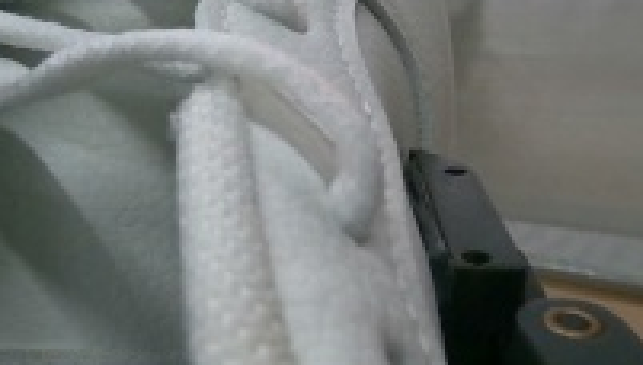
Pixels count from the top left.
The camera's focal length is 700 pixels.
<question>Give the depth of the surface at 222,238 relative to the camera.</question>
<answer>Roughly 6.7 cm.</answer>
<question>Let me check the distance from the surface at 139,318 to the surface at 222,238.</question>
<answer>I'd say 3.5 cm.</answer>
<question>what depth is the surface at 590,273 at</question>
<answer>27.8 cm, roughly.</answer>
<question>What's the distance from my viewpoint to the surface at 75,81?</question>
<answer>Maybe 9.1 cm.</answer>
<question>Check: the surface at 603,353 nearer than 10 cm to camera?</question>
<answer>Yes.</answer>
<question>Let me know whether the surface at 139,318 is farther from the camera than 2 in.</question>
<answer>Yes.</answer>
